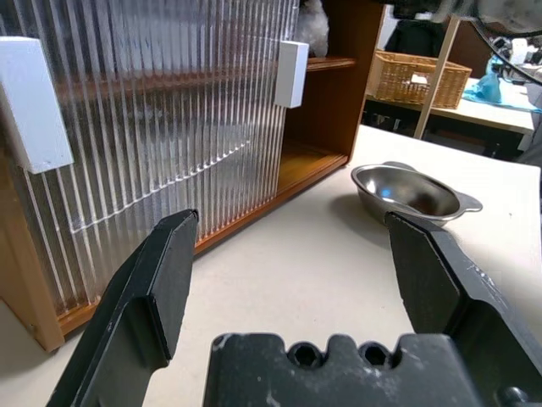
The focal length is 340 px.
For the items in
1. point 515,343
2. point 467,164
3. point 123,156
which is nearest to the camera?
point 515,343

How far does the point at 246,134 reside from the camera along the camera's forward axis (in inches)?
12.51

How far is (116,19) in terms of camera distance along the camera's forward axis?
0.187 metres

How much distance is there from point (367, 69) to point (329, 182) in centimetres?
18.0

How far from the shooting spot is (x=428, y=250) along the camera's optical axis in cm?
8.4

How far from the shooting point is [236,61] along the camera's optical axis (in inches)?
10.82

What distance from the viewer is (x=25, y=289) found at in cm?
20.3

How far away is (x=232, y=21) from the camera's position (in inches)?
10.06

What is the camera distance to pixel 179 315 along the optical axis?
0.281 ft

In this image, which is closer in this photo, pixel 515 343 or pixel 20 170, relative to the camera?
pixel 515 343

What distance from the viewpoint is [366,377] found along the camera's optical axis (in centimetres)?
5.6

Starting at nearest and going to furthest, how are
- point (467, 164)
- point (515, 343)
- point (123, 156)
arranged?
point (515, 343)
point (123, 156)
point (467, 164)

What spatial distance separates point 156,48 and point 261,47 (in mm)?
110

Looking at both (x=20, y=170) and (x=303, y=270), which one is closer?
(x=20, y=170)

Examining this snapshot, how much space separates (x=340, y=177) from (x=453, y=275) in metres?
0.463

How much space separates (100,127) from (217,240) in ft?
0.528

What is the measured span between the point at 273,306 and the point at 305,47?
246mm

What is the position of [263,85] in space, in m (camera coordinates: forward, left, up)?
(0.312, 0.007, 0.112)

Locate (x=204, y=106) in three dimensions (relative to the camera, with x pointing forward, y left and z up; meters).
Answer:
(0.263, 0.052, 0.078)

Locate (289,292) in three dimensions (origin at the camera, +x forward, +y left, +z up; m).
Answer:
(0.290, -0.016, -0.076)

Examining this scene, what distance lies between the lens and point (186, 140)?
25.9cm

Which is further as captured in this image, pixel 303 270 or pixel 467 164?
pixel 467 164

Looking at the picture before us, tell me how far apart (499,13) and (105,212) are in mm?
396
